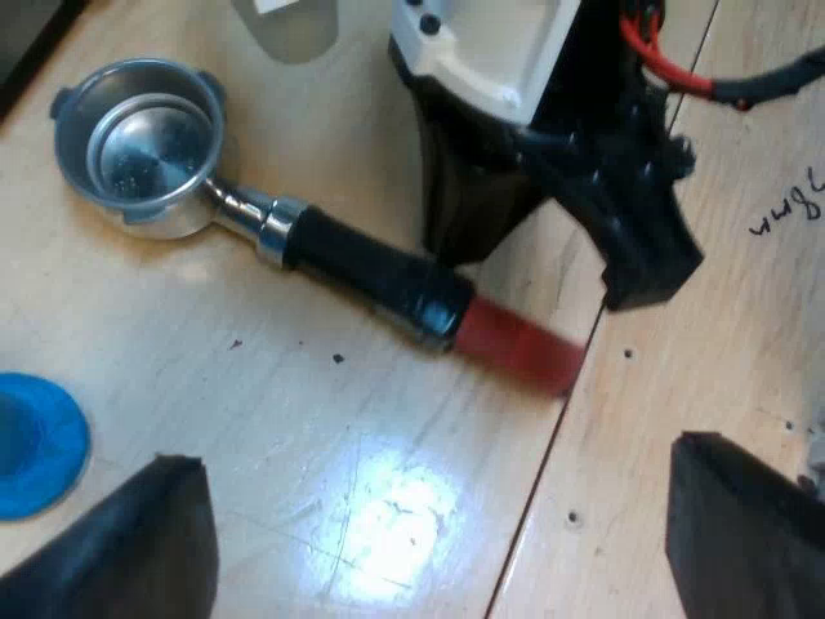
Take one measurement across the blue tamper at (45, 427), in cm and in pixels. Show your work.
Actual span ≈ 4.4 cm
Edges: (45, 379), (45, 510)
Span in pixels = 510 - 379 = 131 px
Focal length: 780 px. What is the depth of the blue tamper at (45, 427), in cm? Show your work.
Distance = focal length * actual span / span in pixels = 780 * 4.4 / 131 = 26.2 cm
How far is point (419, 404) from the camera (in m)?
0.298
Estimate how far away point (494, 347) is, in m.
0.285
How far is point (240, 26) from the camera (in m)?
0.344
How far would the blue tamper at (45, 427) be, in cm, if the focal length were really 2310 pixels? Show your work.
Distance = focal length * actual span / span in pixels = 2310 * 4.4 / 131 = 77.6 cm
